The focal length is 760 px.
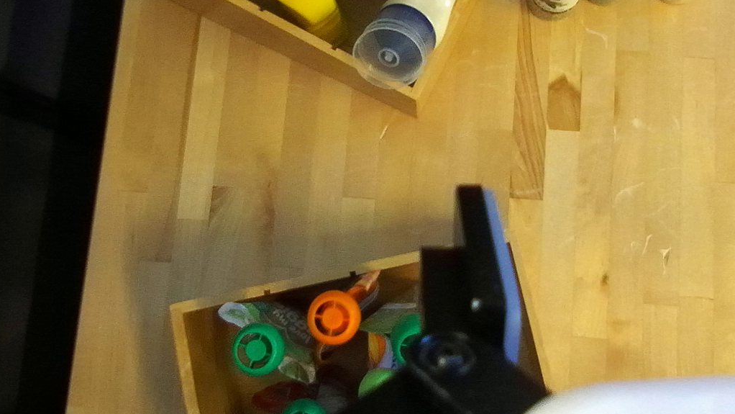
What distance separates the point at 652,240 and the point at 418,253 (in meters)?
0.205

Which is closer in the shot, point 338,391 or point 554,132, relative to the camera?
point 338,391

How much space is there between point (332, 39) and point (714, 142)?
0.329 metres

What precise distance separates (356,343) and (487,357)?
44.9 cm

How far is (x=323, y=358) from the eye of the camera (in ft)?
1.817

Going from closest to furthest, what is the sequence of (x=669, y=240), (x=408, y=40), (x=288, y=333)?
1. (x=288, y=333)
2. (x=408, y=40)
3. (x=669, y=240)

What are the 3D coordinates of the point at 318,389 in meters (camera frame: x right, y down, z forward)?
(-0.034, 0.127, 0.543)

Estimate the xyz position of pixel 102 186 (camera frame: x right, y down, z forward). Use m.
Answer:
(-0.228, -0.018, 0.662)

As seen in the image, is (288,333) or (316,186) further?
(316,186)

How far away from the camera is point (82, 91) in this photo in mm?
873

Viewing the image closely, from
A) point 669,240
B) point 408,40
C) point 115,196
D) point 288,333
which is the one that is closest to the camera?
point 288,333

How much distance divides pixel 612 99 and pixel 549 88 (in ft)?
0.176

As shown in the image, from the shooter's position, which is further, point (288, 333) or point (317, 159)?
point (317, 159)

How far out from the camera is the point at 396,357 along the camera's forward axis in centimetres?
47.7

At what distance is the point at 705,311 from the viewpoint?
0.607 metres

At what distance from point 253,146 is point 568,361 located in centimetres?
31.6

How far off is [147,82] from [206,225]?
138 mm

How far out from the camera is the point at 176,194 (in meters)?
0.657

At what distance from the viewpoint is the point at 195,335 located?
1.766 ft

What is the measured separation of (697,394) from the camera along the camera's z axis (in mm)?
80

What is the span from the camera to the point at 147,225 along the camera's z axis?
656 millimetres

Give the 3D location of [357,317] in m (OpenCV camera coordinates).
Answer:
(-0.006, 0.066, 0.462)

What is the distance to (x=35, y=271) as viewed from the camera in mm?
843
